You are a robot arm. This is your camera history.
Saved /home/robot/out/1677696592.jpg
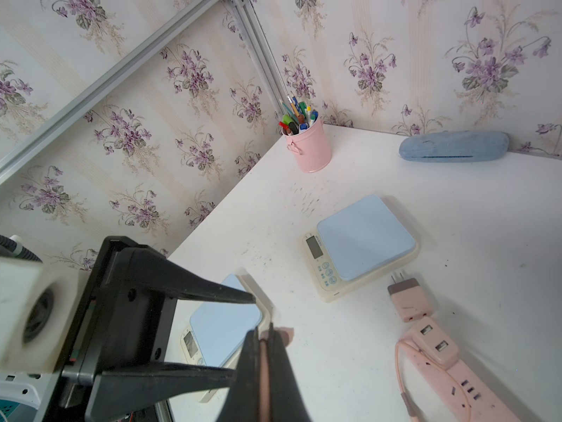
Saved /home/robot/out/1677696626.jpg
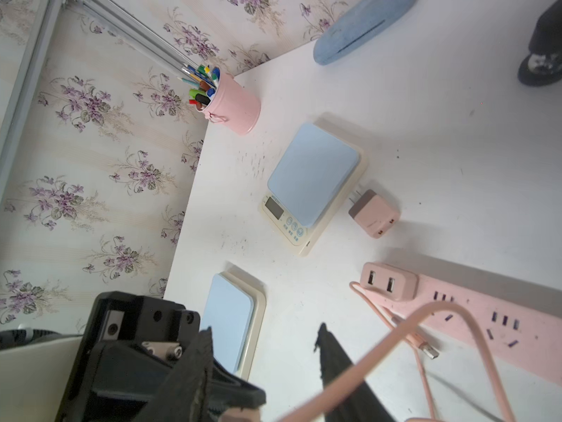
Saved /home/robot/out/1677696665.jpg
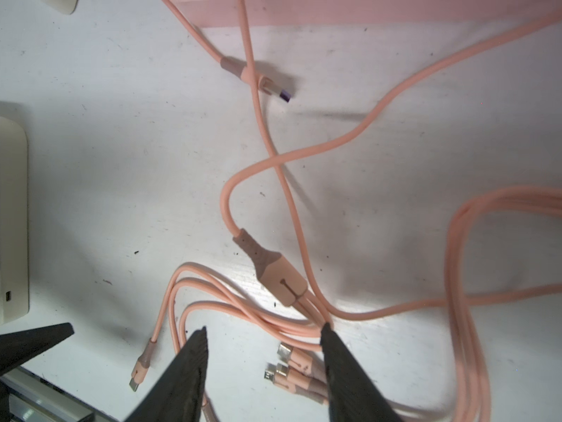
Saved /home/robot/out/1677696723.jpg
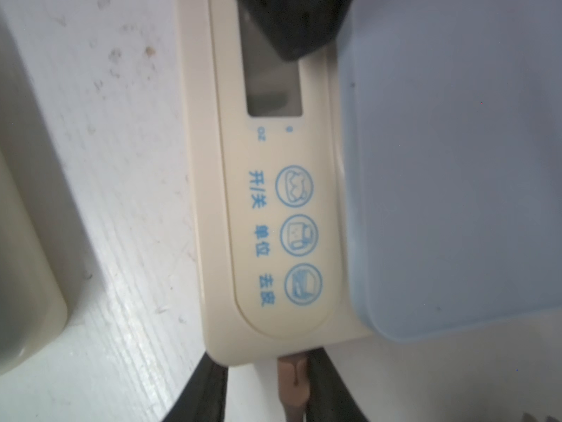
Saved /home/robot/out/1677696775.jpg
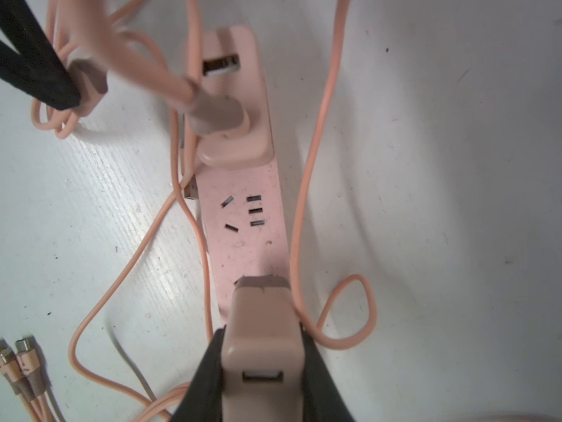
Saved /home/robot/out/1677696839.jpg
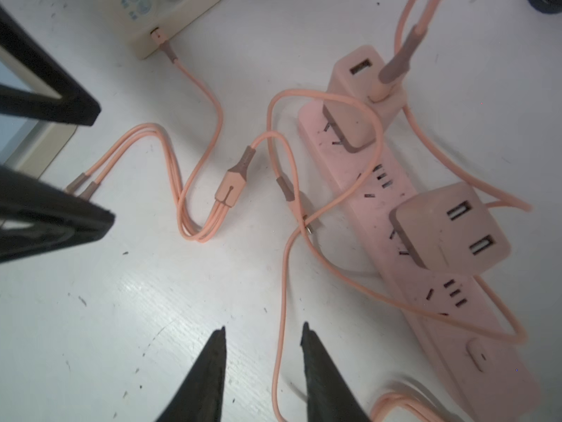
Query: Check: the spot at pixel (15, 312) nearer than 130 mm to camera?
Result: No
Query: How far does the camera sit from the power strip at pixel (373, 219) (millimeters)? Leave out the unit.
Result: 170
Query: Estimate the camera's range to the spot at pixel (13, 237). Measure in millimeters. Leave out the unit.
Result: 72
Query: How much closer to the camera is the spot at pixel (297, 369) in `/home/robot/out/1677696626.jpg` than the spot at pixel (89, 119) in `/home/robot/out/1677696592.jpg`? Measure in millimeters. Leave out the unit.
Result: 154
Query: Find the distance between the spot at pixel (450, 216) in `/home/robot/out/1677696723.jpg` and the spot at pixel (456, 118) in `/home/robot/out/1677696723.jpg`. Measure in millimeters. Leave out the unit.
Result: 31
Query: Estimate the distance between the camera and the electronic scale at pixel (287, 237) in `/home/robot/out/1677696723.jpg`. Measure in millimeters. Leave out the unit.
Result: 72
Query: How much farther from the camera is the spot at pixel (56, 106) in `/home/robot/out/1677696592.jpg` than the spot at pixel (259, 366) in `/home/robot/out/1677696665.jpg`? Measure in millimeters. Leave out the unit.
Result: 302
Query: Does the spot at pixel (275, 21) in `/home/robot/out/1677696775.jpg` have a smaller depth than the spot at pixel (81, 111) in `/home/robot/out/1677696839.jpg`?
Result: No
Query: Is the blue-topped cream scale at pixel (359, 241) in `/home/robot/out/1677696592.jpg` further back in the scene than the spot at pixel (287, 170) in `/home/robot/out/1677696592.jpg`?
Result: No
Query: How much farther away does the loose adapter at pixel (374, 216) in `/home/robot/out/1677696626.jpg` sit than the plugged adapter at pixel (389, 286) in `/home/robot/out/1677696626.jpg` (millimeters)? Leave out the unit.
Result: 70
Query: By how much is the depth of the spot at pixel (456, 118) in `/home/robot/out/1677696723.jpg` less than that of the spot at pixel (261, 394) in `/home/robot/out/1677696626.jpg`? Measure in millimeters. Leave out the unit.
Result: 23
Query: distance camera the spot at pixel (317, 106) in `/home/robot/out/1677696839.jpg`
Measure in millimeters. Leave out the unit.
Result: 179
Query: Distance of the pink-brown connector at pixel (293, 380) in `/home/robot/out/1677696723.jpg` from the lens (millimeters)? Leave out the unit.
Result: 78
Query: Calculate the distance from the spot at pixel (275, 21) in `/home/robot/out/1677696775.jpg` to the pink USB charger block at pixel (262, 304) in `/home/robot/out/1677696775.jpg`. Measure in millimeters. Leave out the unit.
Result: 148
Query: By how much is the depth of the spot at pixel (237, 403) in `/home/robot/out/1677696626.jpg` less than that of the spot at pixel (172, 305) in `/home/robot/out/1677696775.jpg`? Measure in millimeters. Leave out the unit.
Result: 57
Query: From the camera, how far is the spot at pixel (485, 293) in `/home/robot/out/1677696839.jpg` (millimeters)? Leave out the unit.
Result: 194
